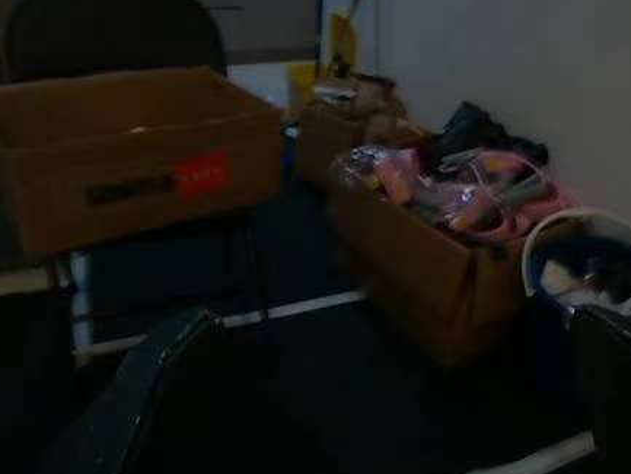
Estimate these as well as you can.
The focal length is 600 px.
measured distance the surface at (598, 330) to the surface at (487, 177) (m) = 1.192
the surface at (401, 171) camera distance (m) = 1.289
camera range to the surface at (137, 465) (m) = 0.072
the surface at (598, 330) observed depth (m) = 0.097
the surface at (487, 177) depth (m) = 1.238
